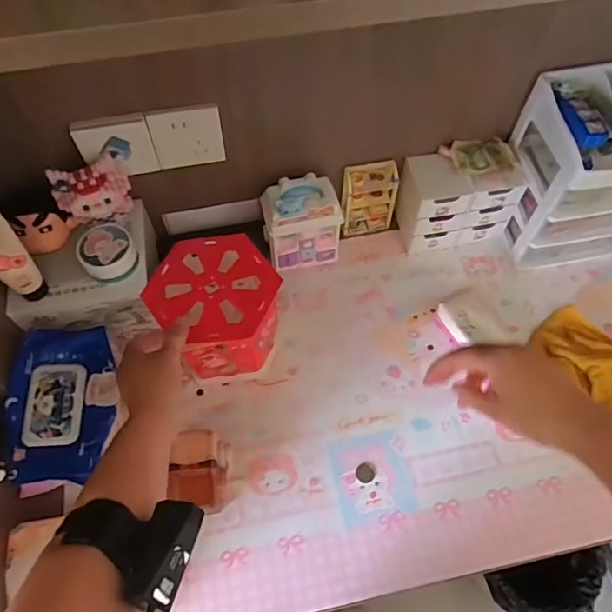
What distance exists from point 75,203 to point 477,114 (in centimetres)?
54.7

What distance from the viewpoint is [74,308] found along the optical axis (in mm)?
639

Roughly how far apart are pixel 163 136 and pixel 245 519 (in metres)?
0.481

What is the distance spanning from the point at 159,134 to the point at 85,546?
46.2cm

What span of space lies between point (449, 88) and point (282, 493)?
1.840 feet

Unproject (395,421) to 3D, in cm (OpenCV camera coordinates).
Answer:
(11.9, 15.4, 68.4)

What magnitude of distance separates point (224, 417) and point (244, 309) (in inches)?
6.48

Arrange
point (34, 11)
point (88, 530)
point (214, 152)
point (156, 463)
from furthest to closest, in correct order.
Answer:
point (214, 152) → point (156, 463) → point (88, 530) → point (34, 11)

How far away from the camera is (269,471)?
2.145ft

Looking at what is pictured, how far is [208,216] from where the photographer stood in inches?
30.18

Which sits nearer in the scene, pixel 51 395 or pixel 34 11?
pixel 34 11

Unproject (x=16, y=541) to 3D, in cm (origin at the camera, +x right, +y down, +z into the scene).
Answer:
(-32.3, 26.3, 57.0)

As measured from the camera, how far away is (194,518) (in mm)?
373

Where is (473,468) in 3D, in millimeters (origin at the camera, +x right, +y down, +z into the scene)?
(215, 208, 654)

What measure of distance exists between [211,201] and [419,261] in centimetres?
33.3

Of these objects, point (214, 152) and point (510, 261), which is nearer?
point (214, 152)

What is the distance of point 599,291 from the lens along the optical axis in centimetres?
78.1

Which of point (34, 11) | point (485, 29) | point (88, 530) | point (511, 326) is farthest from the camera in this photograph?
point (511, 326)

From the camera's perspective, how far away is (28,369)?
0.608m

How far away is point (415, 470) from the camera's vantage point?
2.163ft

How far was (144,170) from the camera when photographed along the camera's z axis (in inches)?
25.95

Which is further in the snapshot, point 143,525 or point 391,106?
point 391,106

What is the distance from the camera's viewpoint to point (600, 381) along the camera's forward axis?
0.694m
